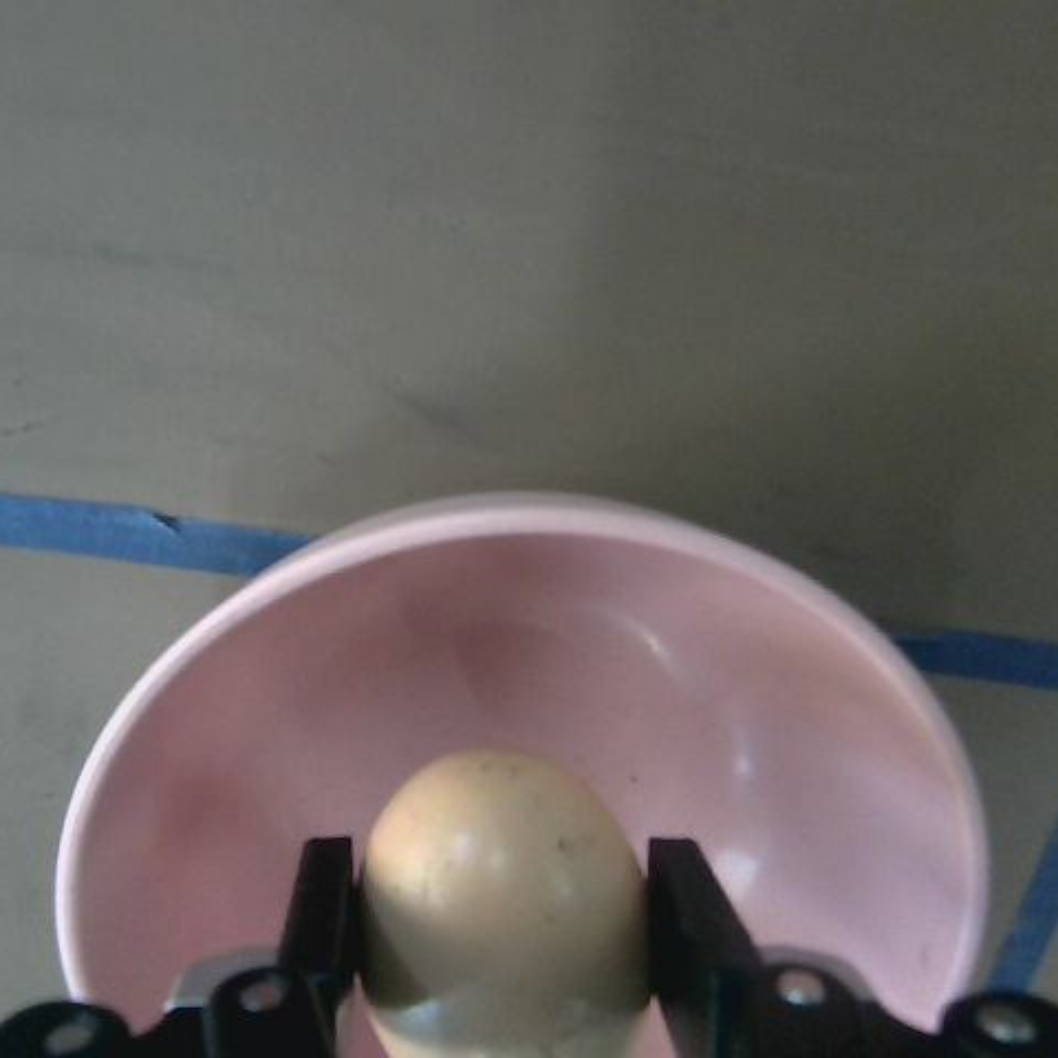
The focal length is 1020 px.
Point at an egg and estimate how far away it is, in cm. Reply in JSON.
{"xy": [503, 882], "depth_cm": 13.4}
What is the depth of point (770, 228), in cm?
15.9
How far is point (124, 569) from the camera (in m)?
0.18
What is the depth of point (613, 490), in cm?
17.4
